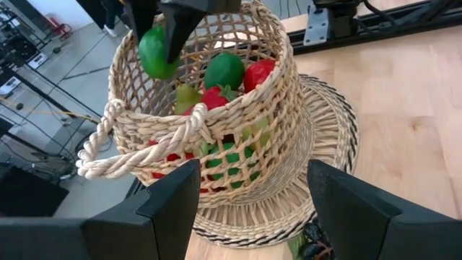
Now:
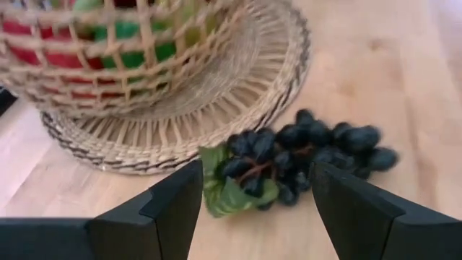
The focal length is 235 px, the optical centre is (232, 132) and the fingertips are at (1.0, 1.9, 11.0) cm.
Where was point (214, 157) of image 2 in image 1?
[296, 243]
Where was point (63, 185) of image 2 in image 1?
[193, 256]
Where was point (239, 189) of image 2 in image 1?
out of view
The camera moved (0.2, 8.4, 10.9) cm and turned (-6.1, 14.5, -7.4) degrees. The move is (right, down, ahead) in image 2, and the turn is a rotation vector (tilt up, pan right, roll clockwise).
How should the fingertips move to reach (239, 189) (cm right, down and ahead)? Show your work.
Match in image 1: out of view, so can't triangulate
Estimated depth: about 16.1 cm
Right of the camera = (x - centre x) * depth / focal length = (239 - 232) * 16.1 / 235 = 0.5 cm
Down from the camera = (y - centre y) * depth / focal length = (189 - 132) * 16.1 / 235 = 3.9 cm
From the fingertips = (right, down, depth) - fingertips = (0.5, 3.9, 16.1) - (1.0, 1.9, 11.0) = (-0.5, 2.0, 5.1) cm
Between the fingers? no
